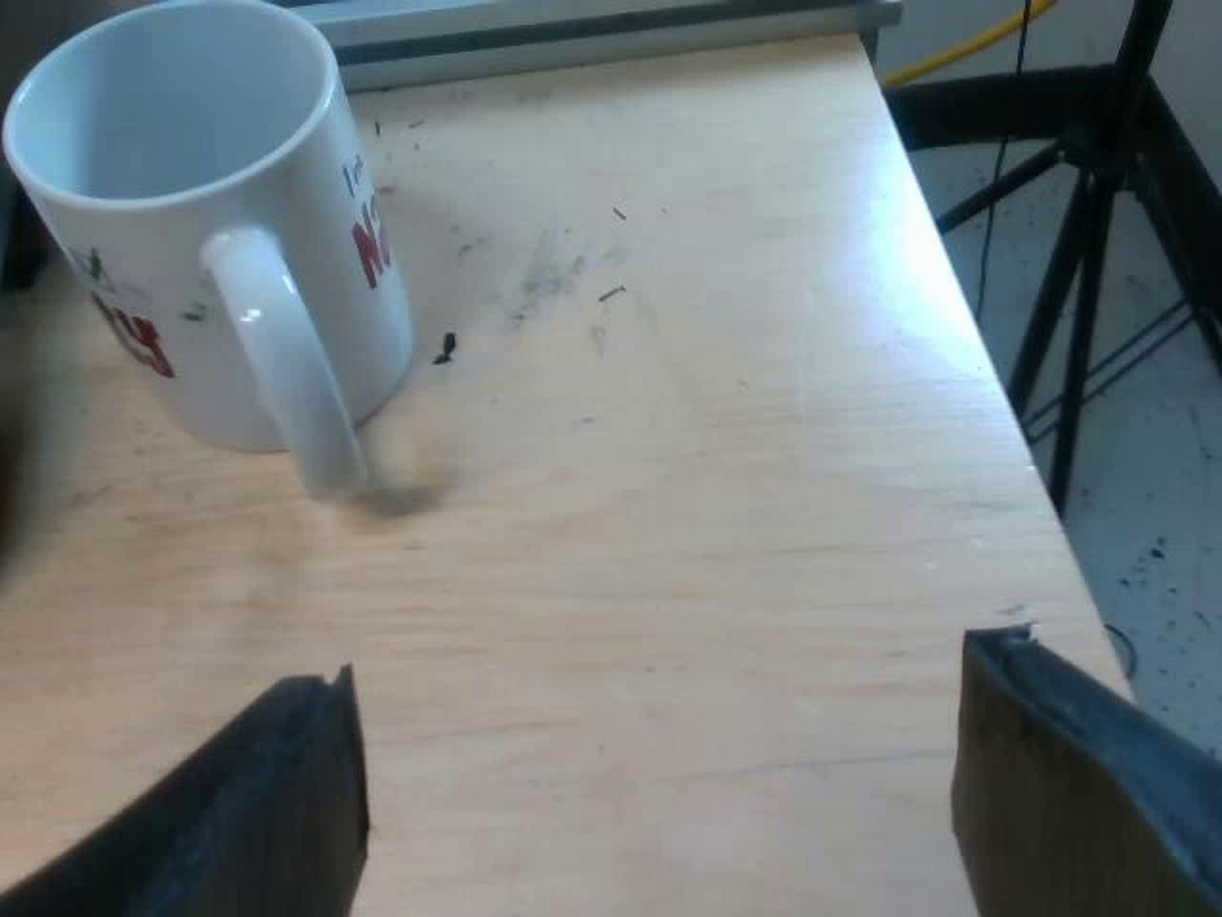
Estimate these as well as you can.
Q1. Guess how far the handle is from the lens. No need to be exact. Answer in a sentence.
A1. Its depth is about 27 cm.

Q2. Along whichever side is longest, how long is the handle? No need to be exact. Tell me briefly.
A2. 7 cm, roughly.

Q3. Depth reading at the bench? No need to be exact. Tell me briefly.
A3. Somewhere near 33 cm.

Q4. With the gripper opened to 4 cm, will the handle fit between the fingers? (yes/no)
A4. Yes

